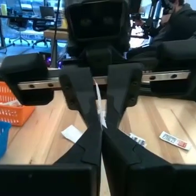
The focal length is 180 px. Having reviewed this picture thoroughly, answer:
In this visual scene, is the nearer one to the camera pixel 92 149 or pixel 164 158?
pixel 92 149

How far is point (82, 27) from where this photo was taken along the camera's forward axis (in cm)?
16.3

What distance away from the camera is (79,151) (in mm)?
67

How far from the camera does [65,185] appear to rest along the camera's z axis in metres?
0.035

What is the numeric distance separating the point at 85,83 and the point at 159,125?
0.339 m

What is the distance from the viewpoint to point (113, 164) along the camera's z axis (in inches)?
2.98

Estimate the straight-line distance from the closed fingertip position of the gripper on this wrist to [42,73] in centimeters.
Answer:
9.6

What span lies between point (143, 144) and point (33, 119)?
253 millimetres

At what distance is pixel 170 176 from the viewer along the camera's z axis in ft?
0.120

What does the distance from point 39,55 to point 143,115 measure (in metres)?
0.361

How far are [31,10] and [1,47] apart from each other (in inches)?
41.48

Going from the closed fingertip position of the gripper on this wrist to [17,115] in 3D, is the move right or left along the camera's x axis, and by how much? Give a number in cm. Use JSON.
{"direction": "left", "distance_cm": 17.0}

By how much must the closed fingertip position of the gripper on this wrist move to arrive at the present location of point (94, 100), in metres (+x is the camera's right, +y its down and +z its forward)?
(-0.005, -0.018, 0.031)

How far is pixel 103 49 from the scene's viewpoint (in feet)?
0.556

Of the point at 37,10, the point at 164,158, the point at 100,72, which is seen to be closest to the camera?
the point at 100,72

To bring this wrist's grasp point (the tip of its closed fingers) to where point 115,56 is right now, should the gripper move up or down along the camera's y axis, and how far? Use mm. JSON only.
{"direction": "up", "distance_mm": 61}

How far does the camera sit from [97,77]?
0.170 m

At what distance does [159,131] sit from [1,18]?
14.843ft

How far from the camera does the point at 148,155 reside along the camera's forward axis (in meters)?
0.066

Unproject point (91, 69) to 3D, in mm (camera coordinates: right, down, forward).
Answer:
(-7, -28, 170)

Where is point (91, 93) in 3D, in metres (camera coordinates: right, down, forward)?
(-0.006, -0.004, 0.147)

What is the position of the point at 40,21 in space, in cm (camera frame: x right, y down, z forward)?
(-128.3, -170.4, 384.4)

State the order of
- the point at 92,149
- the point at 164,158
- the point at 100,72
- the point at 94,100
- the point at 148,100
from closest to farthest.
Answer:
1. the point at 92,149
2. the point at 94,100
3. the point at 100,72
4. the point at 164,158
5. the point at 148,100

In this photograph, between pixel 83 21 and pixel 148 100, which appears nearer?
pixel 83 21

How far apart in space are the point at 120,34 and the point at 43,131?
27.6cm

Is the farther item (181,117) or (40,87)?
(181,117)

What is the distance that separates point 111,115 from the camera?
140 millimetres
